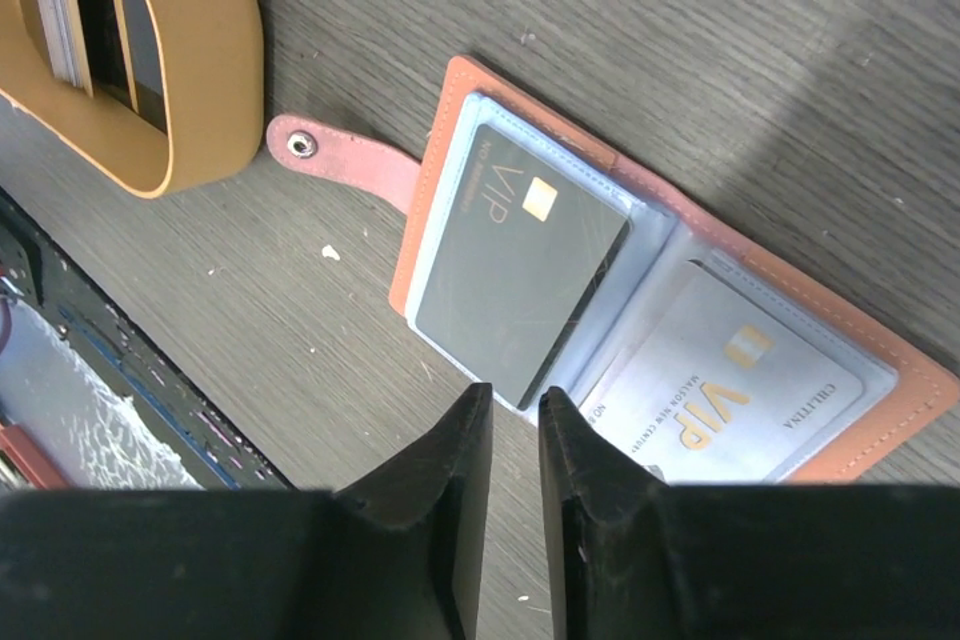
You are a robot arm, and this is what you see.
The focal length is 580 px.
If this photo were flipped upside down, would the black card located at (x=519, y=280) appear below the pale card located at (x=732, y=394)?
yes

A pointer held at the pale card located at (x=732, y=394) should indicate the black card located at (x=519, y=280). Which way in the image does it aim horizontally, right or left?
left

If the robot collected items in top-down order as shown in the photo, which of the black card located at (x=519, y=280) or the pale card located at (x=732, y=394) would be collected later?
the pale card

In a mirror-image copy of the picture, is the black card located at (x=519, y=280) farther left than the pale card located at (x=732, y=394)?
no

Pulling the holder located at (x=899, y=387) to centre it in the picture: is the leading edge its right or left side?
left

